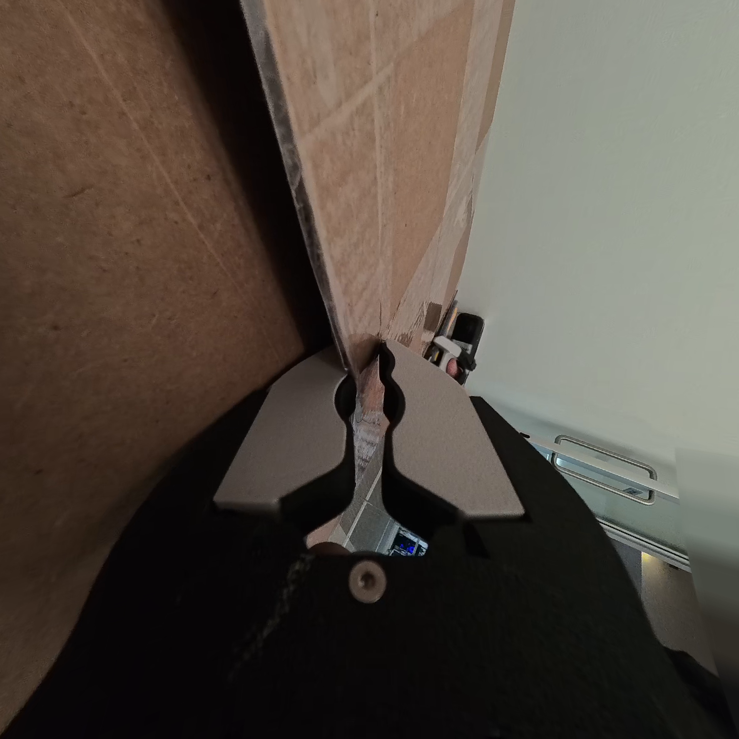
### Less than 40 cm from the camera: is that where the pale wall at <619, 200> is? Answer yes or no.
no

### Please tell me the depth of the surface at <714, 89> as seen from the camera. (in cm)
~64.7 cm

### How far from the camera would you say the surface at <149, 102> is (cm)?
~4.6 cm

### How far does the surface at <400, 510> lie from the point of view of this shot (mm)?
~72 mm

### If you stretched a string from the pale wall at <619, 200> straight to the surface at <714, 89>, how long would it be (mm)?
~239 mm

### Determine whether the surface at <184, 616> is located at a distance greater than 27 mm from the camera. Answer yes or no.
yes

